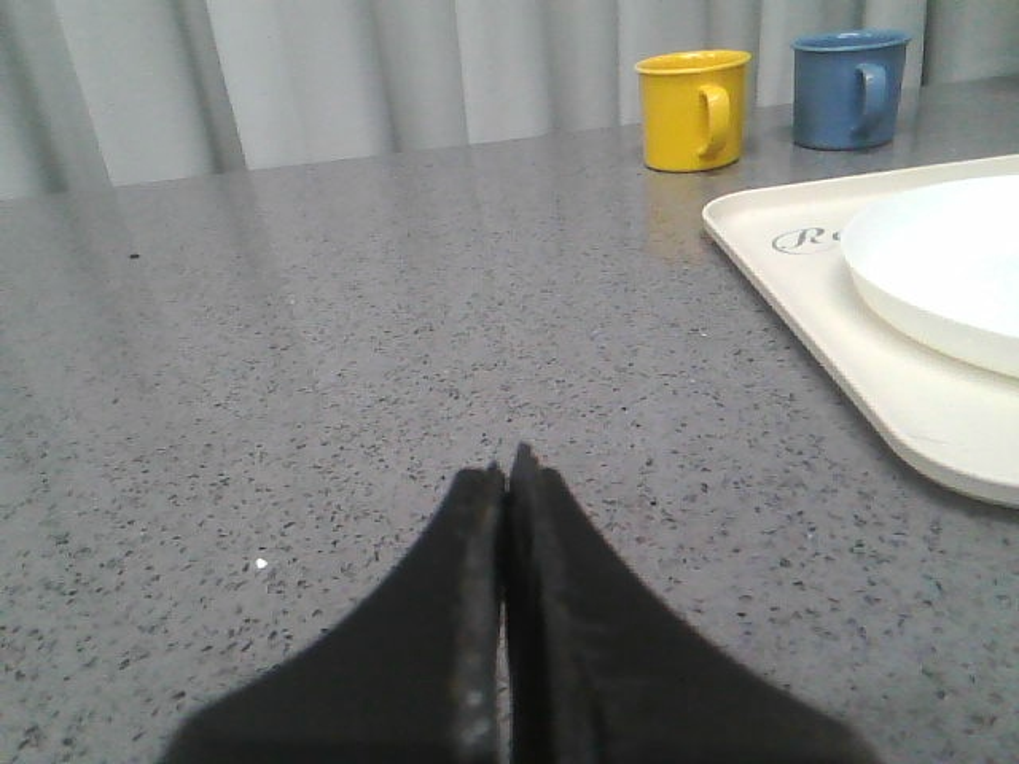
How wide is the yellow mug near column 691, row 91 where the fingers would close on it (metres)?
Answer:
Something like 0.067 metres.
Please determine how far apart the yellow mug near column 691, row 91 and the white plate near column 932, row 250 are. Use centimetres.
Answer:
Around 21.0 centimetres, point to point.
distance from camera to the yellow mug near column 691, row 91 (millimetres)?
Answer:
About 515 millimetres.
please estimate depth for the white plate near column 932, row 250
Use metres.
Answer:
It's about 0.363 metres away.
